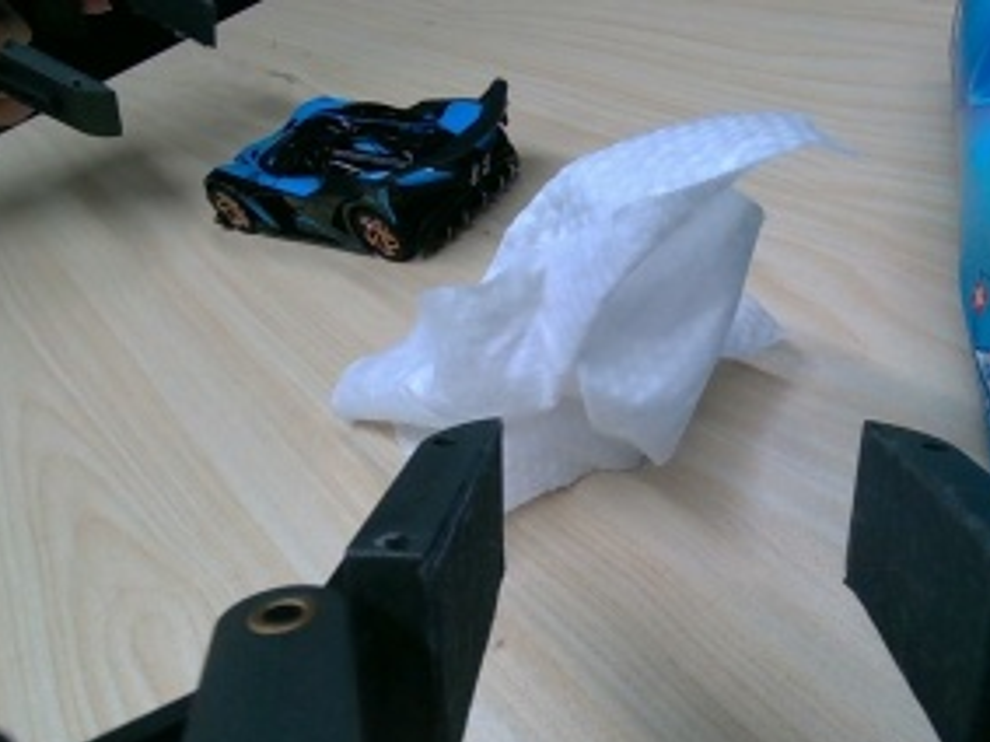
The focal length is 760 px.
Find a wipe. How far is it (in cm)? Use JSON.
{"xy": [571, 348], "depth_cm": 14.4}
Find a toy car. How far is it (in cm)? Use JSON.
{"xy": [372, 180], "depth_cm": 25.8}
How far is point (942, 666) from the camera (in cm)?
7.8
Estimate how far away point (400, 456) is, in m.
0.20
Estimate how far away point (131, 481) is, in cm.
22.4
